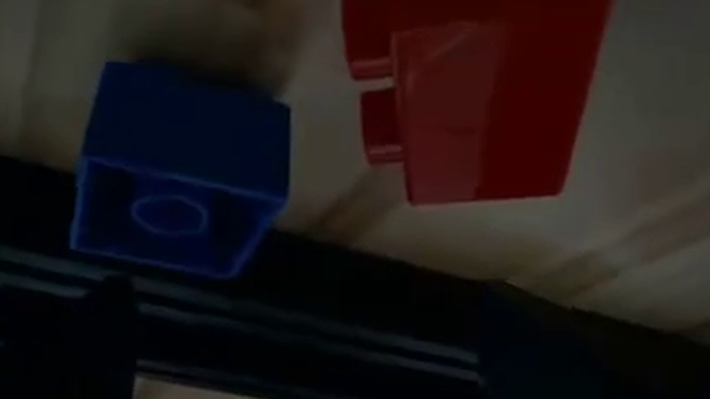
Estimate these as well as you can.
Where is the blue cube near x=179, y=164 vertically relative to where my hand is pointing, in the wrist camera image (centimeters)? Answer: up: 2.8cm
How far to the side of the end effector does the blue cube near x=179, y=164 lie (centimeters)? Answer: left: 2.3cm
How far away does the blue cube near x=179, y=164 sit from the point where this was shot (centimeters)? Answer: 9.5cm
